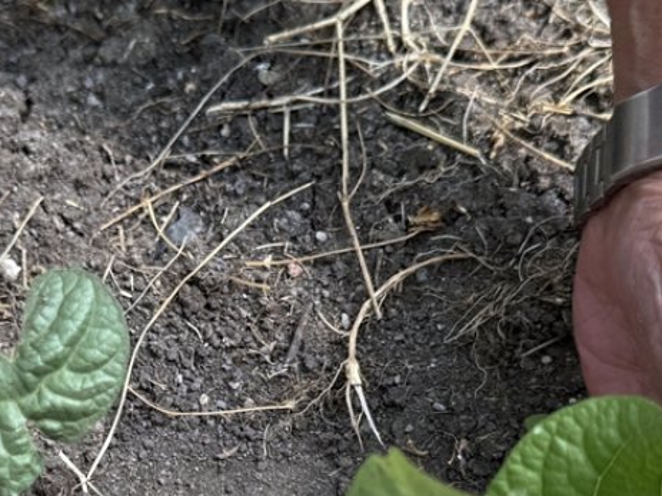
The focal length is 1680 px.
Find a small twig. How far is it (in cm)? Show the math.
Position in the image: (169, 302)
Edges: (86, 475), (309, 182)
Size in the image = √((309 − 86)² + (475 − 182)²) = 368 px
Actual size ≈ 10.9 cm
Distance = focal length × actual size / size in the image = 1680 × 10.9 / 368 = 49.8 cm
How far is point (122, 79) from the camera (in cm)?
56.1
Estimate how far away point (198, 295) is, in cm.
51.3
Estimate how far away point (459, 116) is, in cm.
54.6
